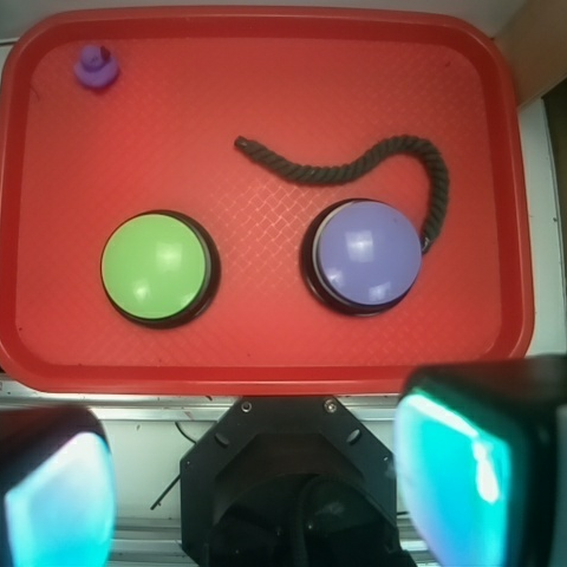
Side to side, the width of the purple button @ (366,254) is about 0.074 m.
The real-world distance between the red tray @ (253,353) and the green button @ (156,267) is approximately 0.094 m.
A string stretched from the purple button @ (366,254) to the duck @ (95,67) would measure 0.243 m.
